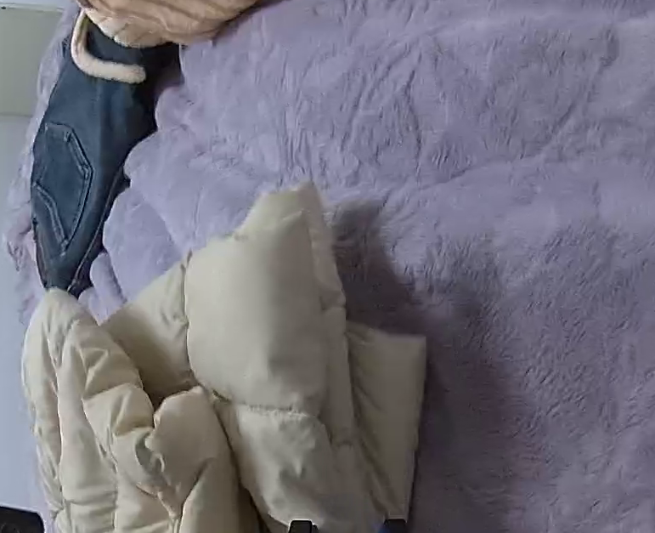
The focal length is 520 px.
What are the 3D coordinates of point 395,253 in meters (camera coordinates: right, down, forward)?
(0.024, -0.005, 0.183)

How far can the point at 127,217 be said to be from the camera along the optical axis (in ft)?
1.544

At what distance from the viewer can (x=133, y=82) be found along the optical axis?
1.420 feet

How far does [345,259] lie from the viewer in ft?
0.658

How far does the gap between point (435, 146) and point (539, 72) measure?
4.5cm

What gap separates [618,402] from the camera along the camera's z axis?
0.407ft

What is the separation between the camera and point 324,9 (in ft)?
0.761

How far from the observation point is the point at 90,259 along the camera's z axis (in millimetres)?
568

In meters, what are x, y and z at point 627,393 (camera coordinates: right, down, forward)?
(0.082, 0.030, 0.122)

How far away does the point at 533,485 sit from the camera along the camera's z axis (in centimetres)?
13.9

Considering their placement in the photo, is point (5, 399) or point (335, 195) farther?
point (5, 399)

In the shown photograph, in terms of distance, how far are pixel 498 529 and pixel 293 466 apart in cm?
7.0

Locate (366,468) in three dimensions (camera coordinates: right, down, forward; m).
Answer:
(0.013, 0.064, 0.158)

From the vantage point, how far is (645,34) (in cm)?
11.3

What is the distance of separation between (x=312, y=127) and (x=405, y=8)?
0.066 m

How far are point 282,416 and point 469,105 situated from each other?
0.115 m

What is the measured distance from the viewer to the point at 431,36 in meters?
0.179

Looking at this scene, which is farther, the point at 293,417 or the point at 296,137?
the point at 296,137

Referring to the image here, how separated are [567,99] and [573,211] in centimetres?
3.4

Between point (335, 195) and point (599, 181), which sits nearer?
point (599, 181)

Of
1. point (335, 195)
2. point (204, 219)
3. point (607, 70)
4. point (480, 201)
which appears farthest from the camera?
point (204, 219)

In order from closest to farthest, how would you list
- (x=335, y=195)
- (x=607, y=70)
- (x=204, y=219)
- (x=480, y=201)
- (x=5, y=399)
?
1. (x=607, y=70)
2. (x=480, y=201)
3. (x=335, y=195)
4. (x=204, y=219)
5. (x=5, y=399)

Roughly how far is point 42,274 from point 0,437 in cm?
151.4
